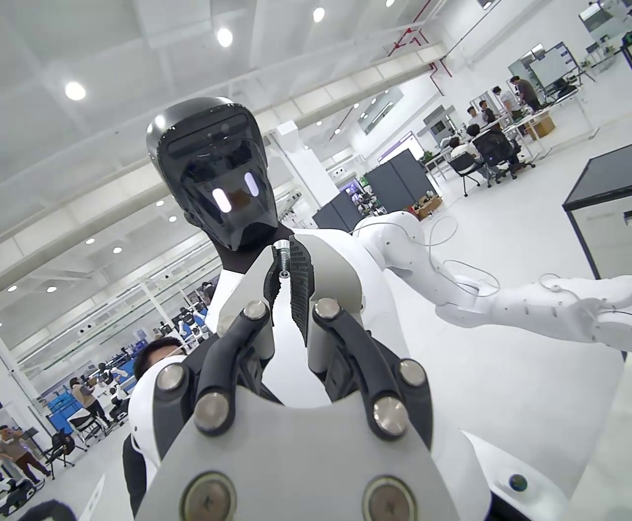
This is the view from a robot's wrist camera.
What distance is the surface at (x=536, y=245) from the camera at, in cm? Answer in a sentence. From the lens, the surface at (x=536, y=245) is about 205.1 cm away.
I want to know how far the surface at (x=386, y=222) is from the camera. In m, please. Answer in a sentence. The camera sees the surface at (x=386, y=222) at a depth of 0.438 m.
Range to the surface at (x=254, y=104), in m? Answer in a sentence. From the viewpoint of this photo, the surface at (x=254, y=104) is 4.474 m away.
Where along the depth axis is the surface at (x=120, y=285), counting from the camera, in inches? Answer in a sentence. Looking through the camera, the surface at (x=120, y=285) is about 218.3 in away.
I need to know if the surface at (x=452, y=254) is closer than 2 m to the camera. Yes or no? no
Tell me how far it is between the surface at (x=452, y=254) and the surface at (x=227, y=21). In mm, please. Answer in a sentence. The segment joining the surface at (x=452, y=254) and the surface at (x=227, y=21) has a length of 4202 mm.
